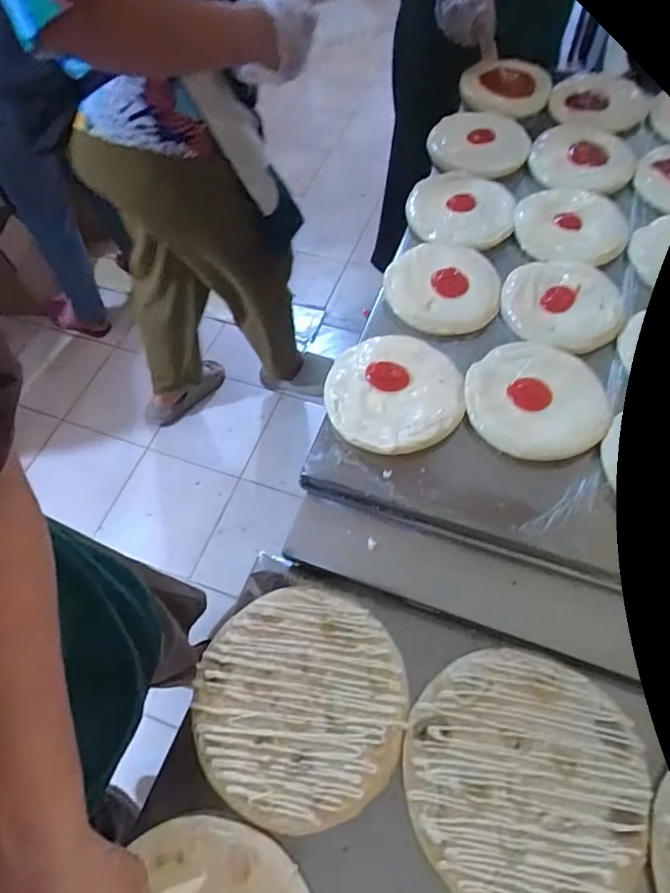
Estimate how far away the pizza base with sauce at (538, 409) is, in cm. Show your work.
Edge pixels: (465, 403), (610, 403)
Physical size ≈ 16.0 cm
Apparent size = 610 - 465 = 145 px
Focal length ≈ 500 px
Depth = focal length · physical size / apparent size = 500 · 16.0 / 145 = 55.2 cm
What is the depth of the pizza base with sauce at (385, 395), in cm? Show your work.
Edge pixels: (323, 398), (464, 398)
Physical size ≈ 15.8 cm
Apparent size = 464 - 323 = 141 px
Depth = focal length · physical size / apparent size = 500 · 15.8 / 141 = 56.0 cm
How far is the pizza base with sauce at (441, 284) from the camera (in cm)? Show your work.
Edge pixels: (383, 288), (501, 288)
Physical size ≈ 15.1 cm
Apparent size = 501 - 383 = 118 px
Depth = focal length · physical size / apparent size = 500 · 15.1 / 118 = 64.0 cm
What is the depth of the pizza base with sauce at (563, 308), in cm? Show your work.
Edge pixels: (500, 308), (625, 308)
Physical size ≈ 15.6 cm
Apparent size = 625 - 500 = 125 px
Depth = focal length · physical size / apparent size = 500 · 15.6 / 125 = 62.4 cm
